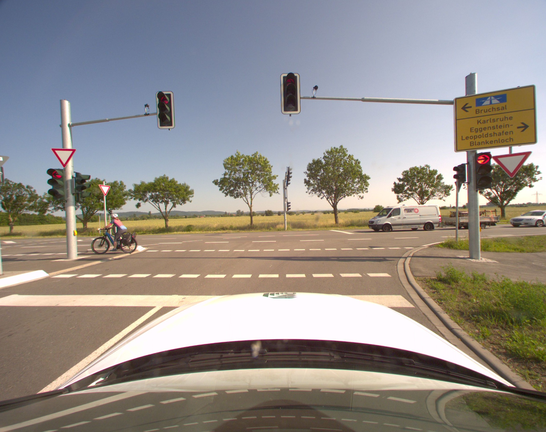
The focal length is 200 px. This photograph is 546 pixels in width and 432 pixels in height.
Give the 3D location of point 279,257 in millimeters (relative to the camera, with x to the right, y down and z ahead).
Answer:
(91, 1552, 7613)

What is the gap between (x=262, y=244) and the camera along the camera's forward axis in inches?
449

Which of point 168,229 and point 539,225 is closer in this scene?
point 539,225

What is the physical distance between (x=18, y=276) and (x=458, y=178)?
15395 millimetres

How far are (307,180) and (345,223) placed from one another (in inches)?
381

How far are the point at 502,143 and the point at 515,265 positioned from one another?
3702mm

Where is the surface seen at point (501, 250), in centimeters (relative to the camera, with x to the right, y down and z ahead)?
(909, 144, 828)

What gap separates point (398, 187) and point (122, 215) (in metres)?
37.9

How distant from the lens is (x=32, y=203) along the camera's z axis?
40.2 metres

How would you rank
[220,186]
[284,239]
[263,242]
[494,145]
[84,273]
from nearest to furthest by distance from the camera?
1. [84,273]
2. [494,145]
3. [263,242]
4. [284,239]
5. [220,186]

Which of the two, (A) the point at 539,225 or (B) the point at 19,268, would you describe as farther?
(A) the point at 539,225

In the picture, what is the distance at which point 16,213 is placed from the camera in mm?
36338

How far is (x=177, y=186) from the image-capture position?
34049 mm

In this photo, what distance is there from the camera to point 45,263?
723 cm

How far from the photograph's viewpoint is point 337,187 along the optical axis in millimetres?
31762

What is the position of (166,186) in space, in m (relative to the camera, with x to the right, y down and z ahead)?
(-17.13, -4.26, 31.78)

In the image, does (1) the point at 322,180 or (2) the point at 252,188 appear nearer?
(1) the point at 322,180

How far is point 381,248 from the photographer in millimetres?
8893

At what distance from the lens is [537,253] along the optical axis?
303 inches

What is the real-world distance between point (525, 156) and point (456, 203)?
3156 millimetres

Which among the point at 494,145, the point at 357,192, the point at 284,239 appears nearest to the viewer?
the point at 494,145

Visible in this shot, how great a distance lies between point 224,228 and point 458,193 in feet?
96.2

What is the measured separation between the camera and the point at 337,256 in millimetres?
7424
